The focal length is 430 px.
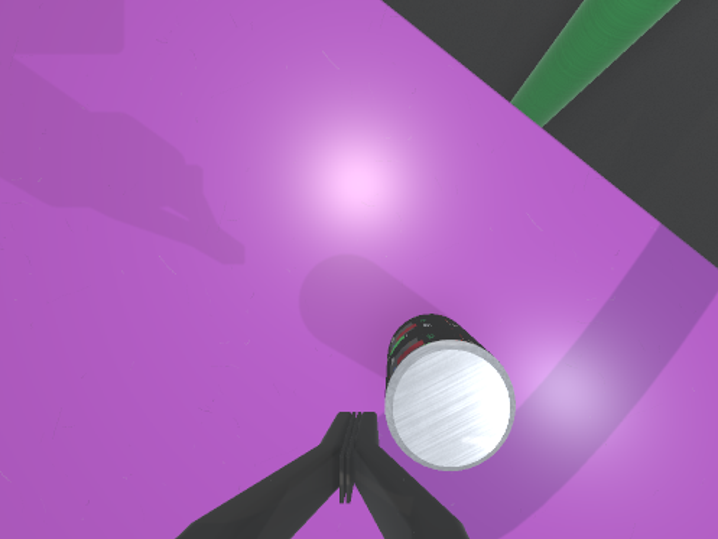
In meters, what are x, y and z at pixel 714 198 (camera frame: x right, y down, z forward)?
(0.668, -0.134, 0.744)

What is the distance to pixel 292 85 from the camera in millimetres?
337

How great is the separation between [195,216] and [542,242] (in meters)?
0.270

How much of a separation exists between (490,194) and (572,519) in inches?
10.31

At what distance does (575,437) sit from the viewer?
32.2 centimetres

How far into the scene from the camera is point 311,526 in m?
0.340

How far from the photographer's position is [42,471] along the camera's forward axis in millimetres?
356

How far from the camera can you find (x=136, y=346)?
34.9 cm

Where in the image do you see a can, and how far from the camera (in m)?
(445, 395), 0.209 m

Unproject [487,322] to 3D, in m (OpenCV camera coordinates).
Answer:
(0.101, 0.041, 0.327)

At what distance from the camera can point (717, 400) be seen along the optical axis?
31.3 cm

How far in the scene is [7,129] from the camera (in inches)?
13.97

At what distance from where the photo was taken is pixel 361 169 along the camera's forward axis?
1.093 feet
